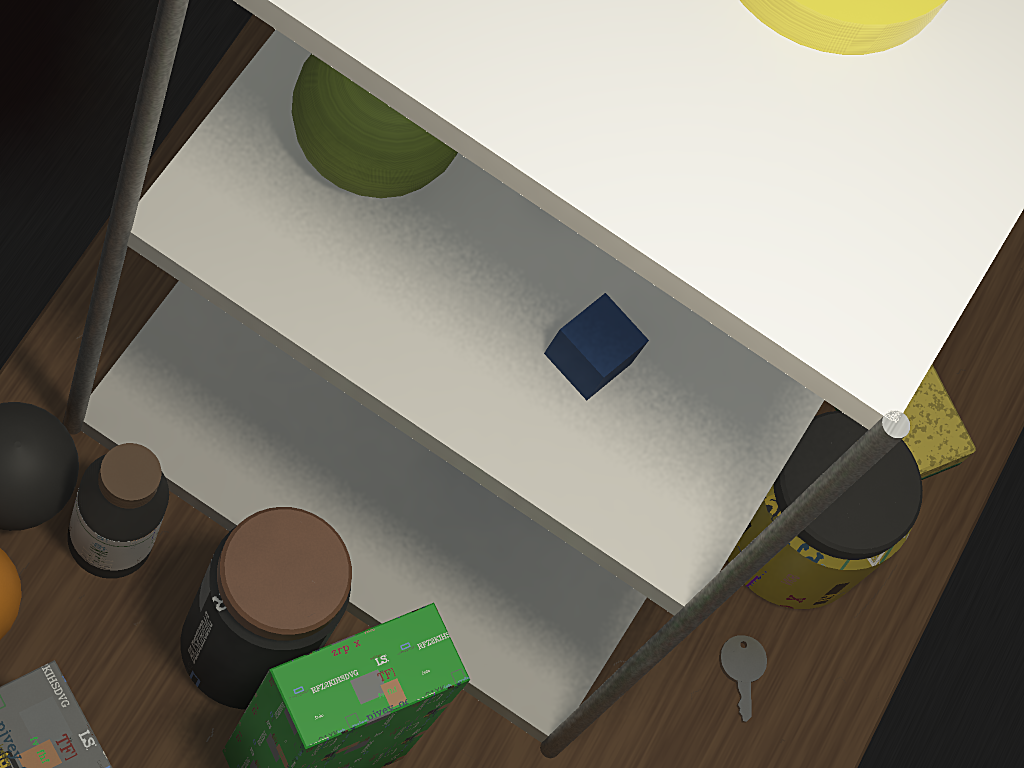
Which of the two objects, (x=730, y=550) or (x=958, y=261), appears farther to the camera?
(x=730, y=550)

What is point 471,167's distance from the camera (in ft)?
4.004

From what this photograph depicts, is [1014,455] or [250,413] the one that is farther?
[1014,455]

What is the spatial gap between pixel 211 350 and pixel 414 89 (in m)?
0.500

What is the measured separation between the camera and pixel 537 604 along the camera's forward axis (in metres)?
1.413

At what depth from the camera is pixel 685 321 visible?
1218 mm

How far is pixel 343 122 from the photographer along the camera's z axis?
1.143 meters

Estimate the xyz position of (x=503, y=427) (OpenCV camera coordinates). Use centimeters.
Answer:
(-0.4, 2.0, 117.6)

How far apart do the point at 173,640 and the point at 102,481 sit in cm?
12.7

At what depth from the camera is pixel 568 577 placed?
142.3cm

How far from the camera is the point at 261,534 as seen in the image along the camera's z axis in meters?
1.256

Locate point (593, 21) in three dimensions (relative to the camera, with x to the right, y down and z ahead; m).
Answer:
(0.030, -0.136, 0.975)

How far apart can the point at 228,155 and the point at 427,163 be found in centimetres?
9.9

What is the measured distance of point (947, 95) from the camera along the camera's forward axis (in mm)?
1001

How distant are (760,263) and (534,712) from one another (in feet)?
1.622

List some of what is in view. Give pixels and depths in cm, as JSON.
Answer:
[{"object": "jar", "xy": [264, 602], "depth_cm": 124.4}, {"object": "block", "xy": [596, 346], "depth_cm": 116.9}]

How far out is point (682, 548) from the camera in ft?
3.857

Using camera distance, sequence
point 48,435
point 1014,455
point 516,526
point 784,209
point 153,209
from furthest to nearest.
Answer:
point 1014,455 → point 516,526 → point 48,435 → point 153,209 → point 784,209
